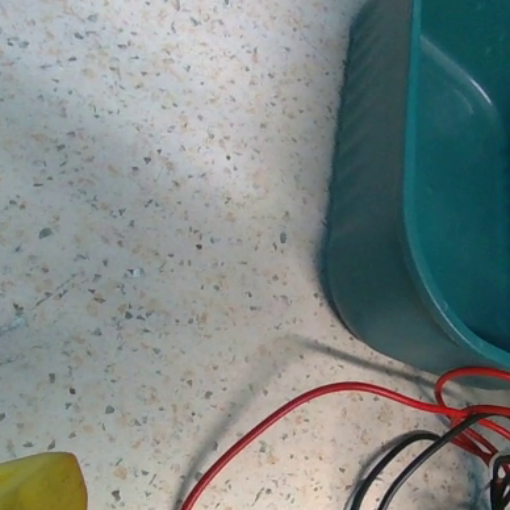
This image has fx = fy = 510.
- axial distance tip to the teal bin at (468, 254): 8.6 inches
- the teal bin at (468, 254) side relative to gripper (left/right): right
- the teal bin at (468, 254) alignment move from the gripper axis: right by 3.1 inches and down by 1.7 inches
